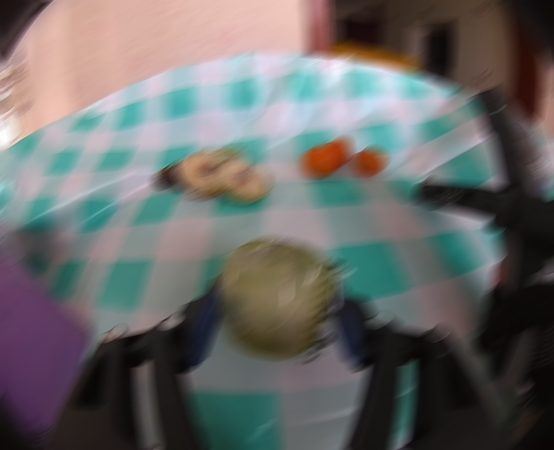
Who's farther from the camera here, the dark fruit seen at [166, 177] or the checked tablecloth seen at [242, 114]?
the checked tablecloth
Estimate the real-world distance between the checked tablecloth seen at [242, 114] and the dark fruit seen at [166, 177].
roughly 6.4in
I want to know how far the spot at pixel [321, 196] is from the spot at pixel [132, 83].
roughly 34.6in
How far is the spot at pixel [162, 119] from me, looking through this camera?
roughly 12.2in
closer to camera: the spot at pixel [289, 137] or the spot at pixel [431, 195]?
the spot at pixel [431, 195]
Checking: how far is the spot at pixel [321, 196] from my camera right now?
roughly 9.5in
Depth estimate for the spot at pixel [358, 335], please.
roughly 2.7in
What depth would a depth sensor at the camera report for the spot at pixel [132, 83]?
roughly 21.8in
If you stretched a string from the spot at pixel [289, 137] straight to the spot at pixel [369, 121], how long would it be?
roughly 5.7in
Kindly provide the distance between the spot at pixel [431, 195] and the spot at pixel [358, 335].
roughly 8.1in
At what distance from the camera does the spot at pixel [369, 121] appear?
roughly 12.1in
